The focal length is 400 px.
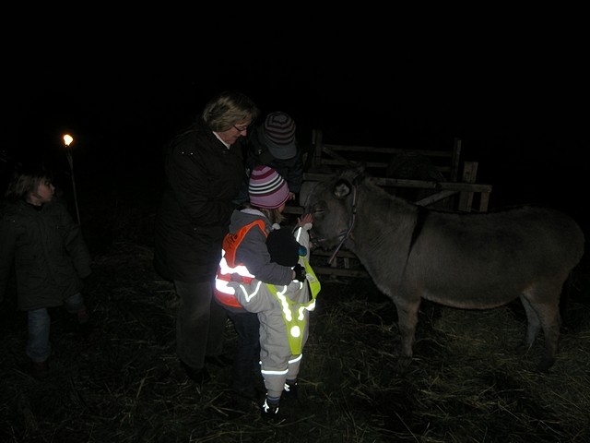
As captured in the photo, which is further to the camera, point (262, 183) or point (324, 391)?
point (324, 391)

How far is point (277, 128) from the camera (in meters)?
4.12

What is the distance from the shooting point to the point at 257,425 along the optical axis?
10.5ft

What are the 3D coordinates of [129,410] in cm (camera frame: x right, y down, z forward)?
(-137, 156, 334)

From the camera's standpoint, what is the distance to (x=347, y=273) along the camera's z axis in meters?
5.50

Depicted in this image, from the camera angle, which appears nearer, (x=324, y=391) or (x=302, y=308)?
(x=302, y=308)

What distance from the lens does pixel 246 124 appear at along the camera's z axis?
2.87 metres

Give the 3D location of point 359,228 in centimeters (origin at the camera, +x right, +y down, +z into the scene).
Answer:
(62, 7, 386)

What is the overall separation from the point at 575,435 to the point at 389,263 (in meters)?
1.97

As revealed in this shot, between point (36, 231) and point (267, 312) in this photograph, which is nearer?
point (267, 312)

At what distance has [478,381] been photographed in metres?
3.79

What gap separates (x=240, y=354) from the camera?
10.5 feet

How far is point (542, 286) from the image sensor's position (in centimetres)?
369

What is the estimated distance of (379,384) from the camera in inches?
147

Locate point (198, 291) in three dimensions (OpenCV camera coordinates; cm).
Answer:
(-77, 56, 322)

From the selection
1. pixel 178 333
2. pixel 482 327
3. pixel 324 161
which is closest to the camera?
pixel 178 333

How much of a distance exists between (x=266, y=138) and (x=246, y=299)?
1.98 m

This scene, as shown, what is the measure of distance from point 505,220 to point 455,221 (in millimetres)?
453

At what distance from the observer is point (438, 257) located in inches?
144

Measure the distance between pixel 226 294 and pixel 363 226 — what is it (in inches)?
61.1

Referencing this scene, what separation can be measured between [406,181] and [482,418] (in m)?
2.69

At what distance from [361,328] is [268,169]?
8.53ft

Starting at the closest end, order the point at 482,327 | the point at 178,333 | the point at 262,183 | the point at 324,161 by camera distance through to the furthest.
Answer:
the point at 262,183 → the point at 178,333 → the point at 482,327 → the point at 324,161
